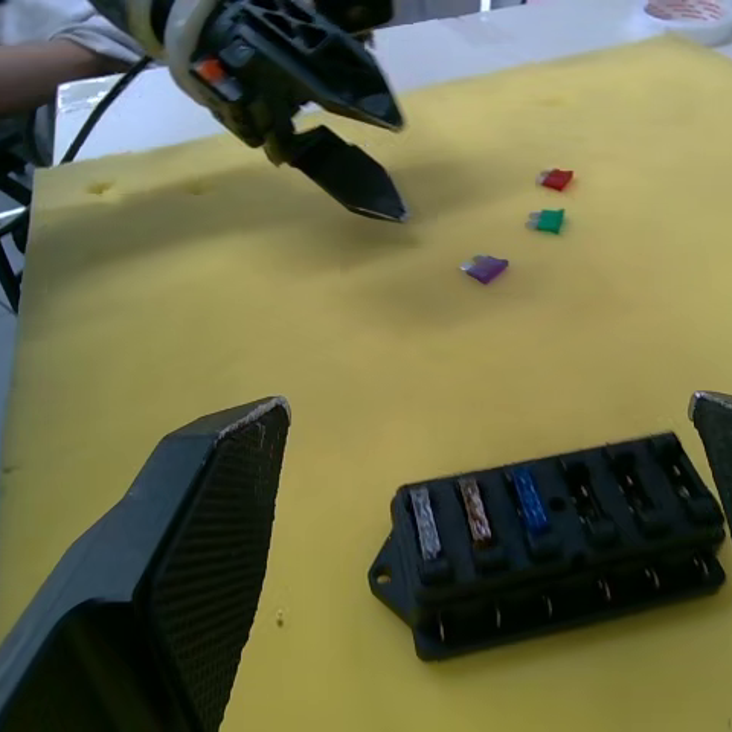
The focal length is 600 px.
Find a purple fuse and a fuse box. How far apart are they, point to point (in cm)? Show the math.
Purple fuse: pixel (484, 269), depth: about 29.3 cm
Fuse box: pixel (558, 534), depth: about 16.3 cm
Gap across the image: about 9.3 cm
Depth gap = 29.3 - 16.3 = 13.0 cm
Distance = sqrt(gap across the image^2 + depth gap^2) = sqrt(9.3^2 + 13.0^2) = 16.0 cm
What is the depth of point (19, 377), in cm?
25.3
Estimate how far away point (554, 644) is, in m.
0.168
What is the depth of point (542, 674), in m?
0.162
